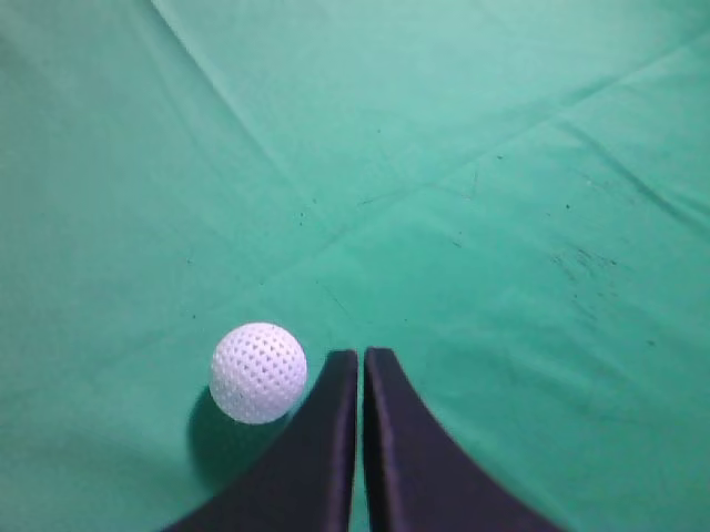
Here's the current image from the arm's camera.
the small white dimpled golf ball at (260, 368) lateral offset from jaws - 4.0 cm to the left.
fingertip plane to the small white dimpled golf ball at (260, 368) - 8.0 cm.
